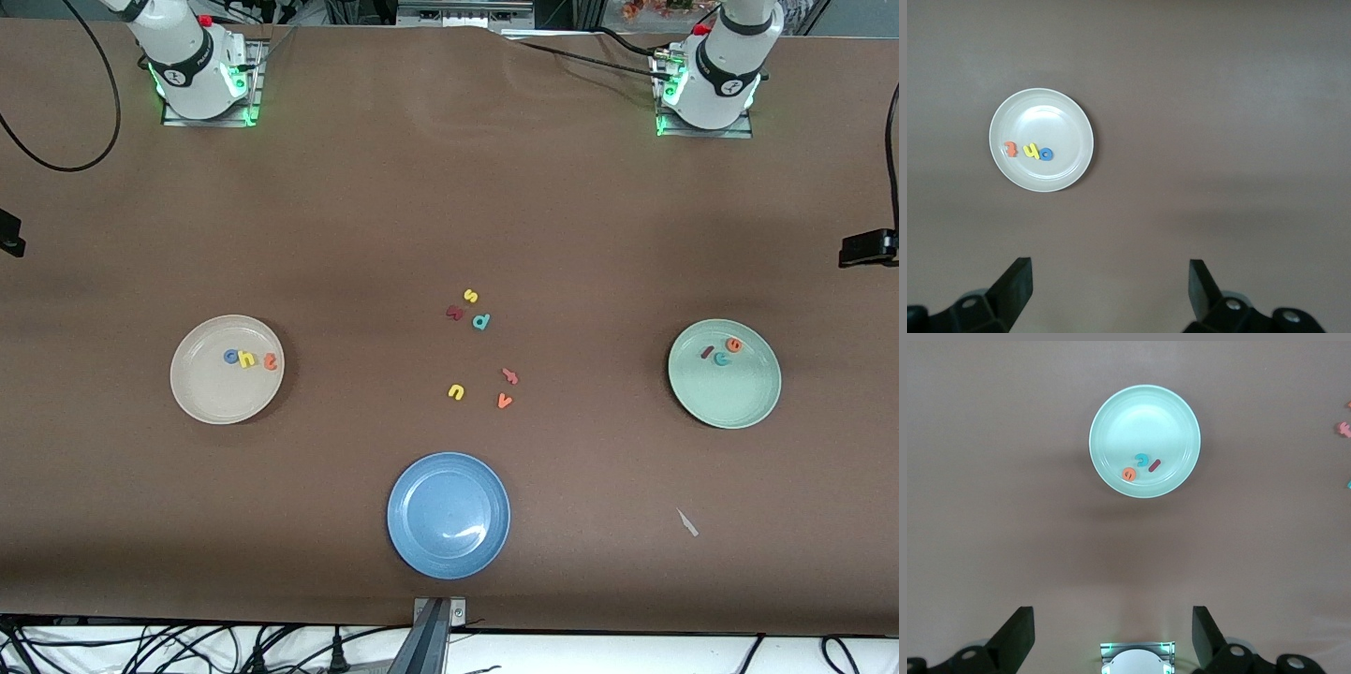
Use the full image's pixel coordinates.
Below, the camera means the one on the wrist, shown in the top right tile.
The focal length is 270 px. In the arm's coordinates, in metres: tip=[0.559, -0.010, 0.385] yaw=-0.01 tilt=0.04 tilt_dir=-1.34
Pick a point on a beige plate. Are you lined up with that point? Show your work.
Beige plate: at (1047, 112)
Going straight down, the gripper lands at: (1122, 168)
Offset right in the picture ≈ -0.144 m
Offset up in the picture ≈ 0.114 m
Picture right, in the arm's axes = (cos(yaw), sin(yaw)) = (cos(-0.01), sin(-0.01)) = (1.000, -0.010)
Picture up, in the arm's axes = (-sin(yaw), cos(yaw)) = (0.010, 1.000)
Move = offset right · picture right + offset up · picture up = -0.144 · (1.000, -0.010) + 0.114 · (0.010, 1.000) = (-0.143, 0.115) m
Target = tip + move = (0.559, -0.010) + (-0.143, 0.115) = (0.416, 0.105) m
Length of the move = √((-0.143)² + 0.115²) = 0.184 m
Lined up (within 0.02 m)? 0.184 ≥ 0.02, so no
